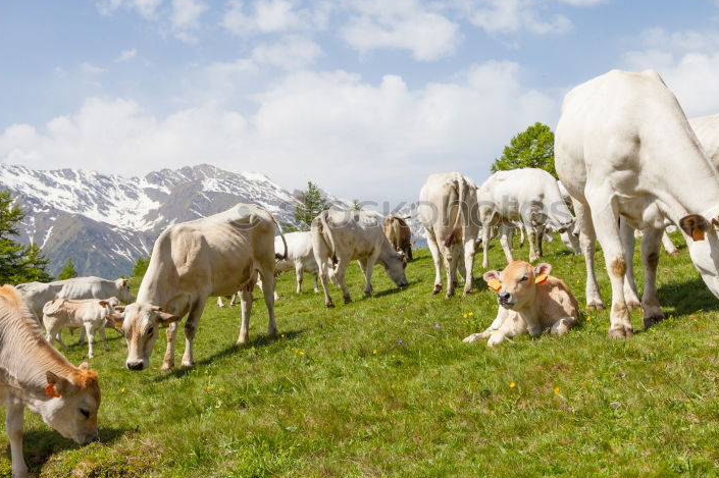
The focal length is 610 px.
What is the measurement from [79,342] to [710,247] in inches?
972

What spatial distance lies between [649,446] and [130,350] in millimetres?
9949

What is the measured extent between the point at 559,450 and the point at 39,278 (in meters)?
56.8

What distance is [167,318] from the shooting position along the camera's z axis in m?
12.5

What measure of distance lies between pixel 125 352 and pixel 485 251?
12160 millimetres

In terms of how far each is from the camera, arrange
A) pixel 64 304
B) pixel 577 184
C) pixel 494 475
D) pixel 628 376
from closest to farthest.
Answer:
pixel 494 475 < pixel 628 376 < pixel 577 184 < pixel 64 304

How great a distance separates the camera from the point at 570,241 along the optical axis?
842 inches

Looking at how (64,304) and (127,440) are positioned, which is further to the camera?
(64,304)

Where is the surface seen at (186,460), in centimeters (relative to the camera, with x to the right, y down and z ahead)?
(-201, 258, 744)

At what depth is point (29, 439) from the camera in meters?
9.57

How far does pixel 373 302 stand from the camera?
1921cm

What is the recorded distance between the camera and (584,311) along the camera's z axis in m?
11.0

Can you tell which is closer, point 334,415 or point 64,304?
point 334,415

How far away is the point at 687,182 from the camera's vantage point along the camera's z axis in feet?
27.3

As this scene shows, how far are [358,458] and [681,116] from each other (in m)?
6.78

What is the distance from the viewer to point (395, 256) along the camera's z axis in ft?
76.7

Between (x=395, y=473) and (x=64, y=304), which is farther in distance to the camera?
(x=64, y=304)

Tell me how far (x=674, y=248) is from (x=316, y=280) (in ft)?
55.8

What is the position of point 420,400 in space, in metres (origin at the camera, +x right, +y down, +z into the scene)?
(0.79, 2.06, 7.91)

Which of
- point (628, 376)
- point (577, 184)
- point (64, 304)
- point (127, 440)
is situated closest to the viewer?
point (628, 376)

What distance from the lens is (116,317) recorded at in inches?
507

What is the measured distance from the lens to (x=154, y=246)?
1408 cm

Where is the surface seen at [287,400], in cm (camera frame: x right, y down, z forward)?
(-103, 231, 903)
